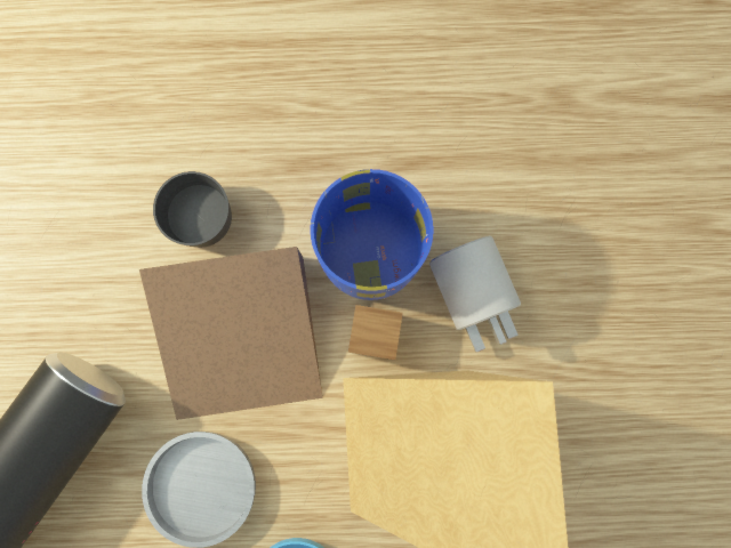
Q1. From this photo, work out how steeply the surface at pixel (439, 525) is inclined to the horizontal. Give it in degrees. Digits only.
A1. 68

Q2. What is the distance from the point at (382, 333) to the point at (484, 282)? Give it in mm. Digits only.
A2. 68

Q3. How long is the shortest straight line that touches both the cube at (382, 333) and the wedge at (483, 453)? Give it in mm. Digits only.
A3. 10

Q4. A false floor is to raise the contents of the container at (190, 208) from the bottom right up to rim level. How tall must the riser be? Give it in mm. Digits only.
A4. 20

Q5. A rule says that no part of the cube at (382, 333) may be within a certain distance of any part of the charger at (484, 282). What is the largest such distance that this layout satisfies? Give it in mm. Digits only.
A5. 28

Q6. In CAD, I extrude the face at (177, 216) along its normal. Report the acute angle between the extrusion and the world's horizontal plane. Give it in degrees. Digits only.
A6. 90

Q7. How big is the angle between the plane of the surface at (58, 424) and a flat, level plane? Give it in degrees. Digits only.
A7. 22

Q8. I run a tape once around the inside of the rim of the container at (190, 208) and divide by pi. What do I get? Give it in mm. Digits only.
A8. 44

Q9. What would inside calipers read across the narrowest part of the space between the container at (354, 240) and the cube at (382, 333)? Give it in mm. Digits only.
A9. 5

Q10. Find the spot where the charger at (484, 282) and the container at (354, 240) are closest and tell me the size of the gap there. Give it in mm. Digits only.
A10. 5

